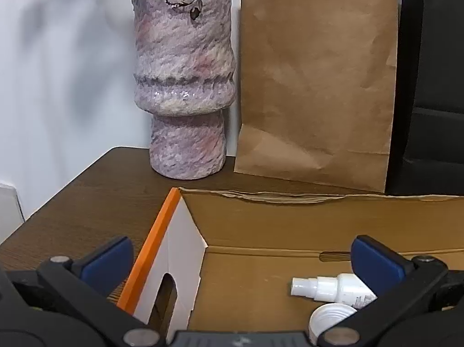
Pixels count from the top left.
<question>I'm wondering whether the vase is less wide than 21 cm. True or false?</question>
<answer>true</answer>
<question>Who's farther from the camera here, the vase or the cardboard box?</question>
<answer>the vase</answer>
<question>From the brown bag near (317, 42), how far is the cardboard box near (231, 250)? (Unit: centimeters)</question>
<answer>26.7 cm</answer>
